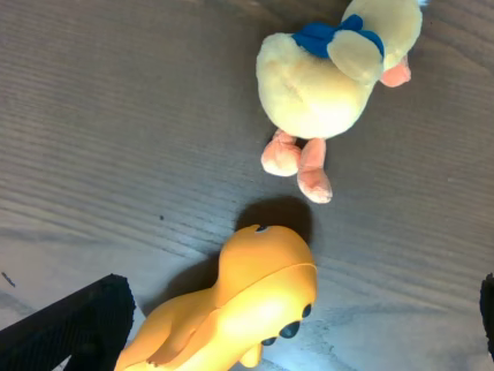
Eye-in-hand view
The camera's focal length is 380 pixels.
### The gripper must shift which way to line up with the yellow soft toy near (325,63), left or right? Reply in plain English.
The side of the gripper that the yellow soft toy near (325,63) is on is the right.

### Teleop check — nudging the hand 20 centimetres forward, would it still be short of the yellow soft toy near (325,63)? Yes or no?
no

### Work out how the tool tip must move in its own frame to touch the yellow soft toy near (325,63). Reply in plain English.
In the tool frame, the offset from the fingertips to the yellow soft toy near (325,63) is 1.2 centimetres to the right, 3.1 centimetres up and 14.0 centimetres forward.

